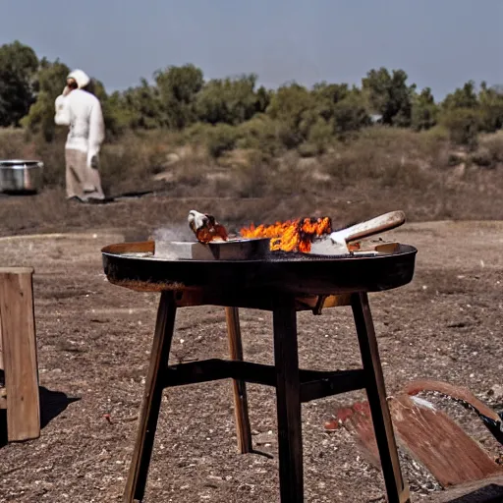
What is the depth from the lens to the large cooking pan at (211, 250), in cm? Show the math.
Edges: (154, 249), (269, 249)
Physical span across the view ≈ 38.2 cm
Apparent span = 269 − 154 = 115 px
Focal length ≈ 950 px
Distance from the camera = focal length × physical span ÷ apparent span = 950 × 38.2 ÷ 115 = 315.6 cm
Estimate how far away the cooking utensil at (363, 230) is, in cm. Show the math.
Edges: (309, 252), (405, 218)
Physical span across the view ≈ 37.8 cm
Apparent span = √((405 − 309)² + (252 − 218)²) = 102 px
Distance from the camera = focal length × physical span ÷ apparent span = 950 × 37.8 ÷ 102 = 352.1 cm
